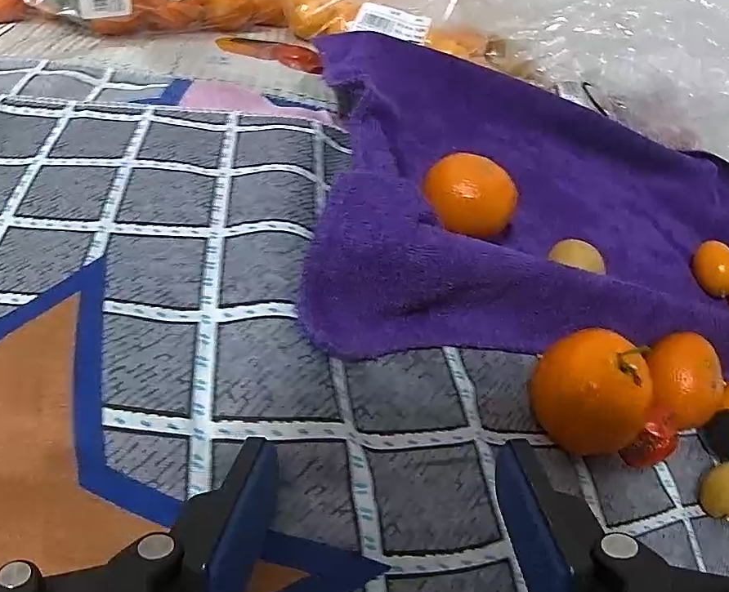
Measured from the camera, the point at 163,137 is 8 in away.
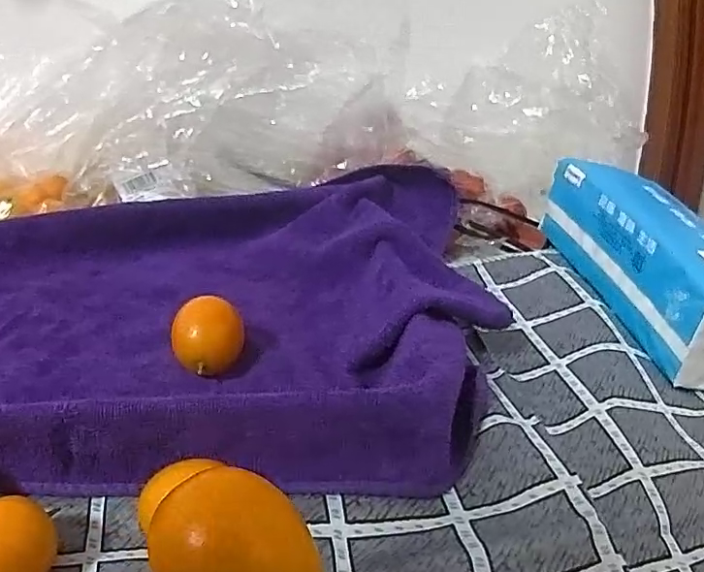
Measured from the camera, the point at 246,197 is 14 in away.
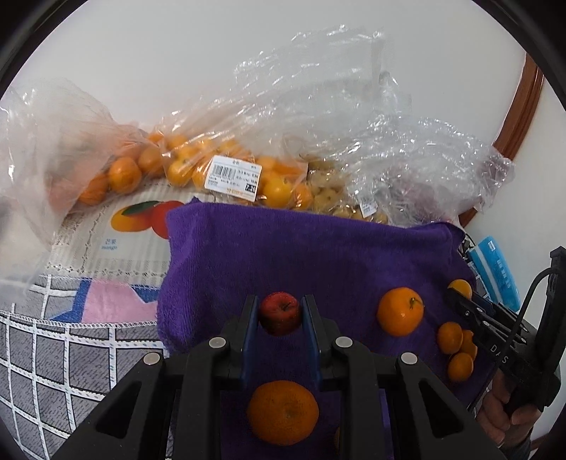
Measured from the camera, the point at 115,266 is 5 in away.
